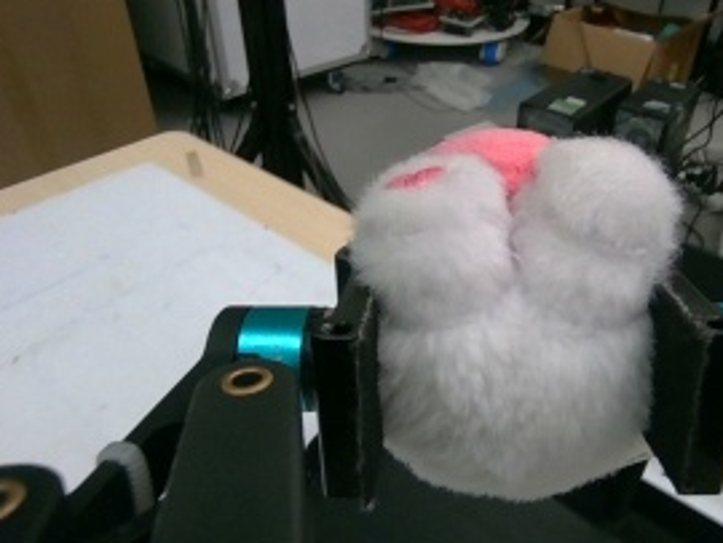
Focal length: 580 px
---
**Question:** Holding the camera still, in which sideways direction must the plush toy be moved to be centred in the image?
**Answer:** left

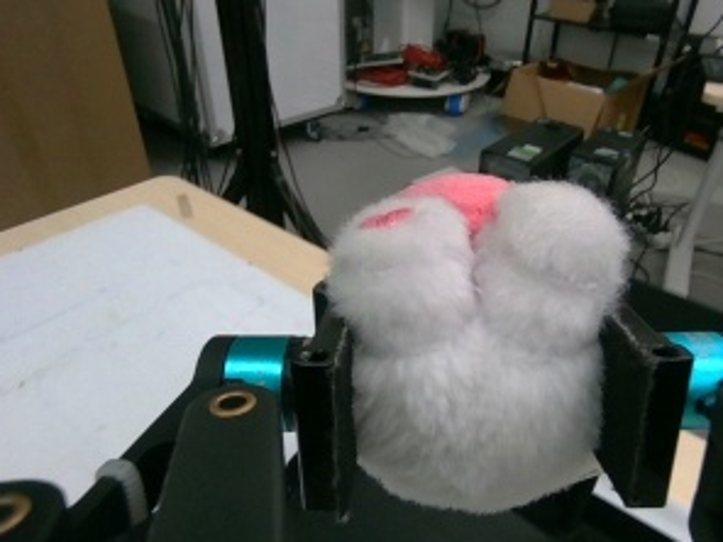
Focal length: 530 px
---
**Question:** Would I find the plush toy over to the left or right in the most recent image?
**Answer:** right

